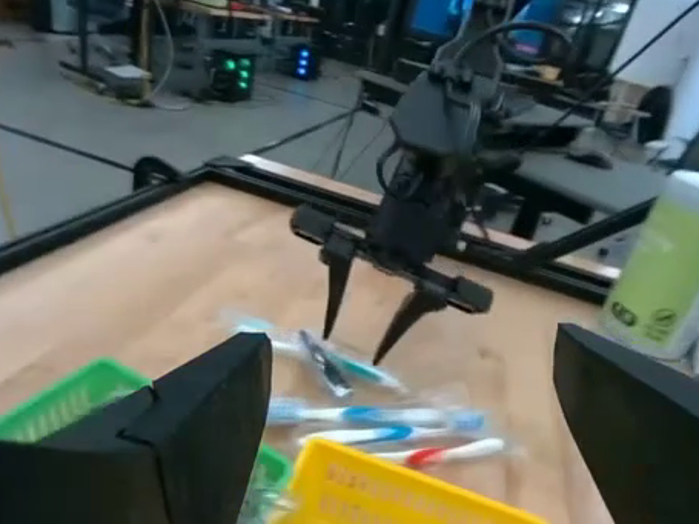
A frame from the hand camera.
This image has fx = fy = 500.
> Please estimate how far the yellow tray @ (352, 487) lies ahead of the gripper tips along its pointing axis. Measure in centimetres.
That'd be 14 cm.
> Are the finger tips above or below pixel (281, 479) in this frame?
In the frame, the finger tips are above pixel (281, 479).
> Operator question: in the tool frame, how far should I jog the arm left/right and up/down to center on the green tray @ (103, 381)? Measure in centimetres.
The gripper should go 18 cm left and 13 cm down.
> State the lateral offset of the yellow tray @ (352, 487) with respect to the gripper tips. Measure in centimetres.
That's 2 cm left.
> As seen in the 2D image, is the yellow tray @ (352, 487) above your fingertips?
No.
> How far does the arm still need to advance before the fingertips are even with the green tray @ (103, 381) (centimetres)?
Something like 17 cm.
